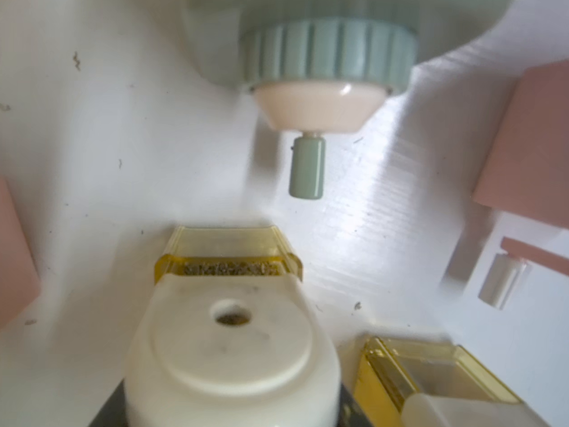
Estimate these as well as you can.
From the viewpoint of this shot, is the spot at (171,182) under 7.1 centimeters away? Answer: No
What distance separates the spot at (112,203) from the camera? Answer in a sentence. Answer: The spot at (112,203) lies at roughly 11.2 centimeters from the camera.
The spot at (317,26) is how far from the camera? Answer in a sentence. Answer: The spot at (317,26) has a depth from the camera of 4.8 centimeters.
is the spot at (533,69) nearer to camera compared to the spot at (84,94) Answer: No
